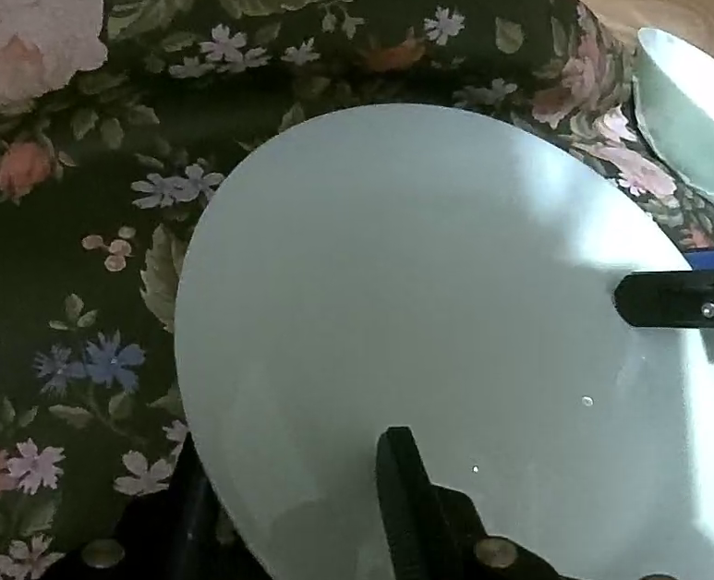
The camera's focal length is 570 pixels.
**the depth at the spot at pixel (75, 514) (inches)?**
4.1

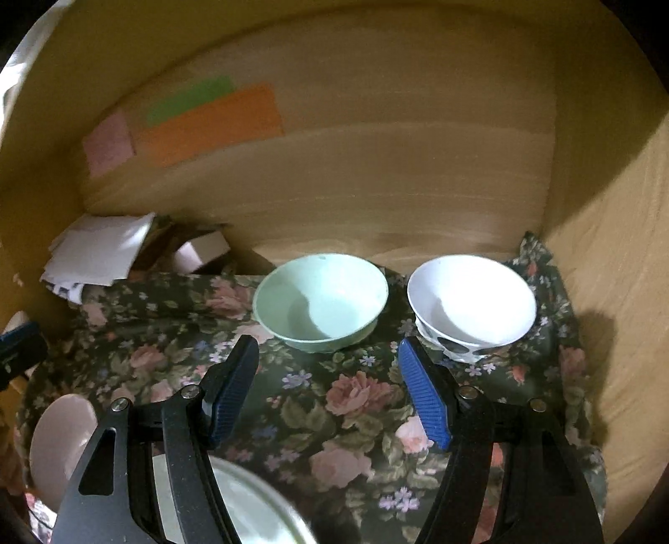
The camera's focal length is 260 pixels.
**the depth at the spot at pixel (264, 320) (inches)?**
10.2

